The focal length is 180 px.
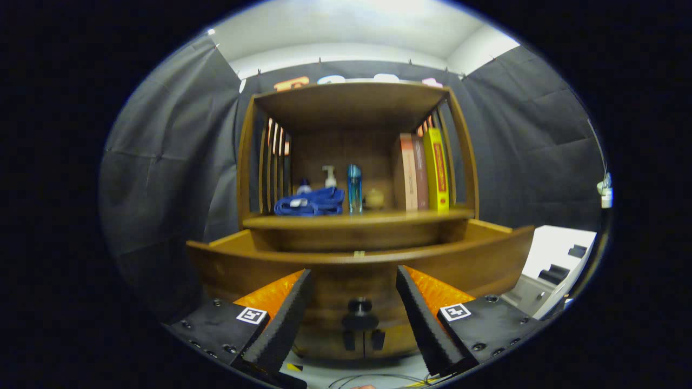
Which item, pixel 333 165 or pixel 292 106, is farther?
pixel 333 165

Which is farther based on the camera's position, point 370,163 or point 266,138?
point 370,163

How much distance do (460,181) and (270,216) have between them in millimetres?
1217

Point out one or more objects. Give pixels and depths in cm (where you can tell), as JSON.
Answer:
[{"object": "dark knob", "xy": [359, 306]}, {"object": "counter", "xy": [303, 220], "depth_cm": 41.4}, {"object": "drawer", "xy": [238, 265], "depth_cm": 18.3}]

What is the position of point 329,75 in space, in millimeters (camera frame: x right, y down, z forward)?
(-173, -1191, 1096)

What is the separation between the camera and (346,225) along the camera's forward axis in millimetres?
371

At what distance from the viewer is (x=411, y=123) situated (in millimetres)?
673

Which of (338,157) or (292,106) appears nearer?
(292,106)

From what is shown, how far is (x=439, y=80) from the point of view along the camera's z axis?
1.141 m

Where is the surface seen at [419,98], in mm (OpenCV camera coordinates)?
(231, -393, 460)

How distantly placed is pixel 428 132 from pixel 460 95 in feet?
4.423

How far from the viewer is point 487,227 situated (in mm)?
284

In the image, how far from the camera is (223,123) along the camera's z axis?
91.3 centimetres

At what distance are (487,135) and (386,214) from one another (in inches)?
57.43

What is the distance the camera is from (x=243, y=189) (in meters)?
0.388

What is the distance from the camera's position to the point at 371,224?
1.212ft

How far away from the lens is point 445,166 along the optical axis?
48.6 centimetres

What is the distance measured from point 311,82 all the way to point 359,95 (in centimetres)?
100.7
